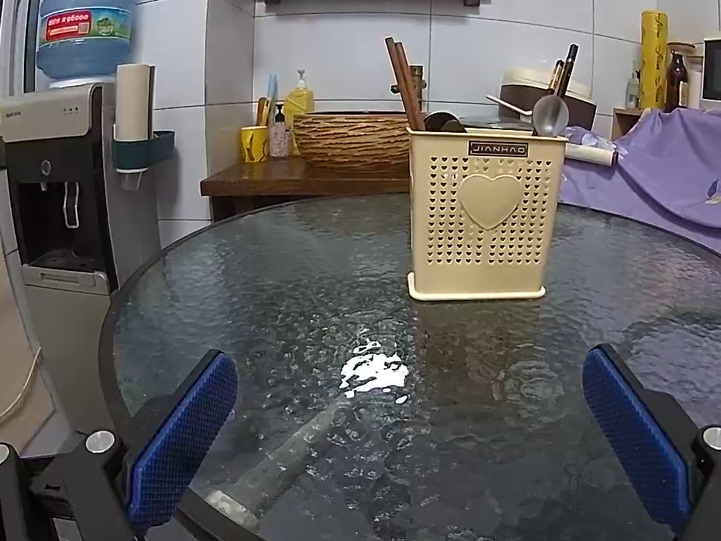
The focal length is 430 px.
Suppose the cream perforated utensil holder at pixel [486, 225] gets flicked horizontally so it crosses the whole picture before leaving. Does it go left or right? left
If a spotlight crossed the photo starting at the right edge, would it light the cream perforated utensil holder at pixel [486, 225] before or after lighting the centre? before
